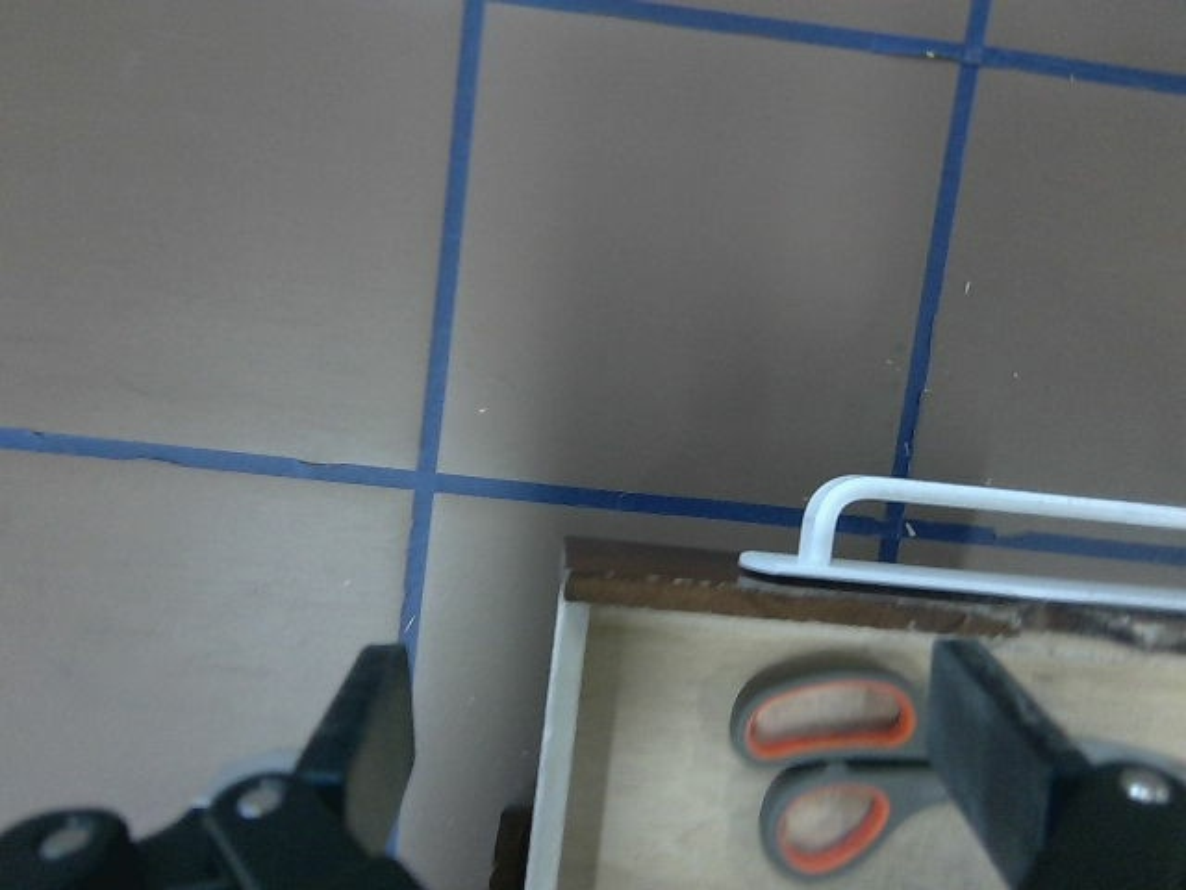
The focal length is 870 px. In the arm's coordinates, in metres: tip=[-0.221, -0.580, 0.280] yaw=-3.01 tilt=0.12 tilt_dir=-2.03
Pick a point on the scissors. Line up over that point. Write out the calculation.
Scissors: at (838, 724)
Spot straight below the gripper: (607, 461)
Gap right in the picture ≈ 0.082 m
Gap up in the picture ≈ -0.088 m
Picture right, in the arm's axes = (cos(yaw), sin(yaw)) = (cos(-3.01), sin(-3.01)) = (-0.991, -0.131)
Picture up, in the arm's axes = (-sin(yaw), cos(yaw)) = (0.131, -0.991)
Move = gap right × picture right + gap up × picture up = 0.082 × (-0.991, -0.131) + (-0.088) × (0.131, -0.991) = (-0.093, 0.076) m
New position = tip + move = (-0.221, -0.580) + (-0.093, 0.076) = (-0.314, -0.504) m
Length of the move = √((-0.093)² + 0.076²) = 0.120 m
Lined up before the move (within 0.02 m)? 0.120 ≥ 0.02, so no
